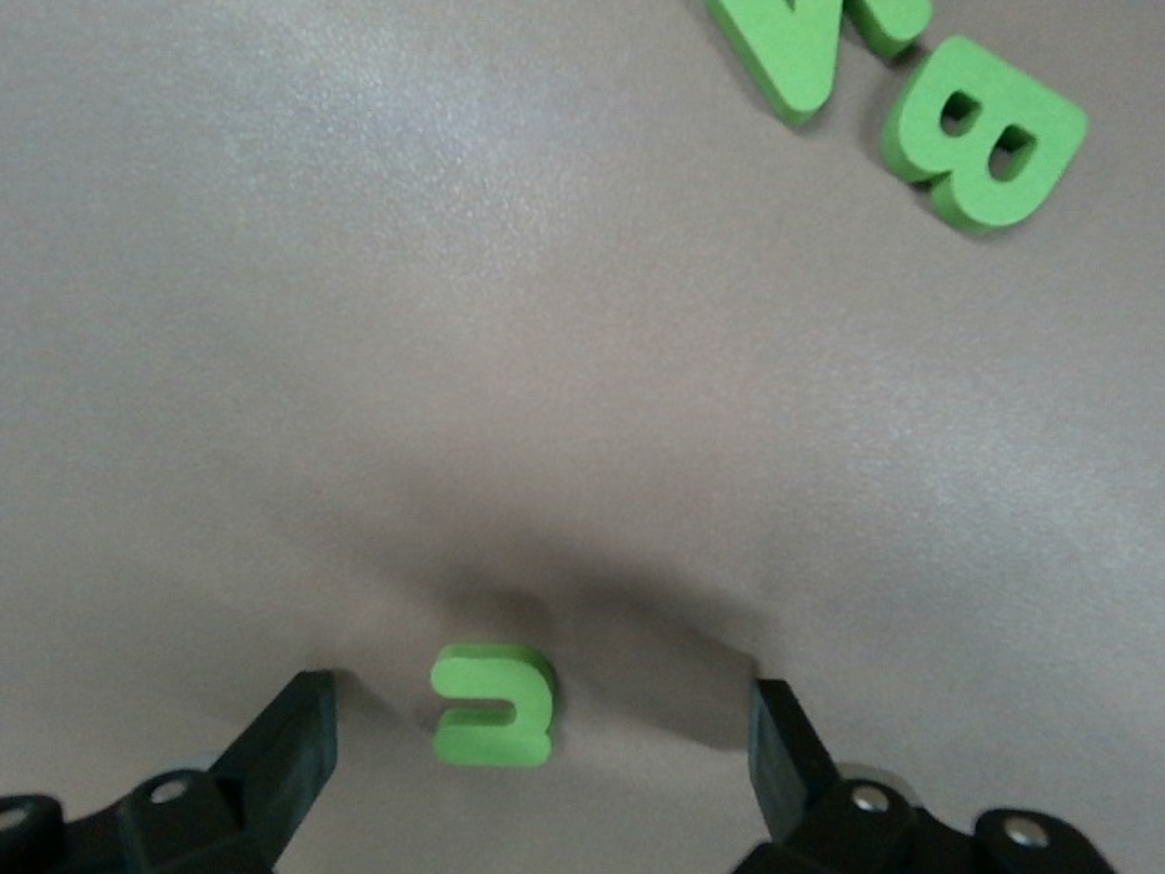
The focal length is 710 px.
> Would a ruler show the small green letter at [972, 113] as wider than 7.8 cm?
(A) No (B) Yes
A
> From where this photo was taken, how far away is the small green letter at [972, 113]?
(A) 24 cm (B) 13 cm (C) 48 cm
B
